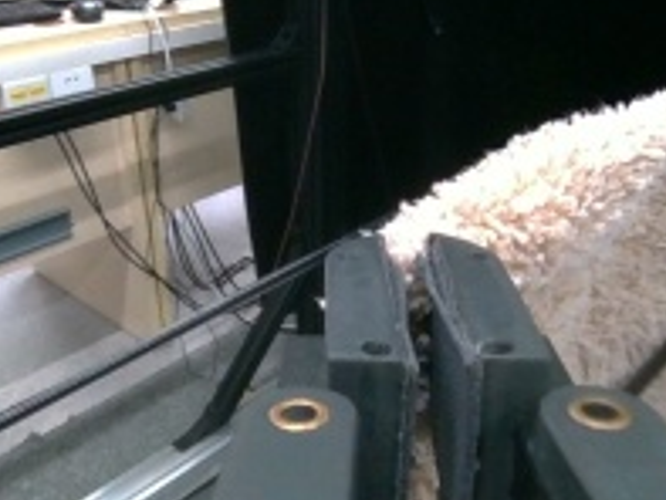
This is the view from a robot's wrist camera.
The spot at pixel <167, 248> or the spot at pixel <349, 332>, farther from camera?
the spot at pixel <167, 248>
Range to the spot at pixel <363, 5>? A rough figure will do.
4 feet
What depth does the camera see the spot at pixel <153, 305> at? A rough figure will do.
5 feet
Tell me how far into the scene the spot at pixel <241, 103> sits, measured from the camera. A rough figure will do.
4 feet
Figure out whether the spot at pixel <366, 248> or the spot at pixel <647, 251> is nearer the camera.
the spot at pixel <366, 248>
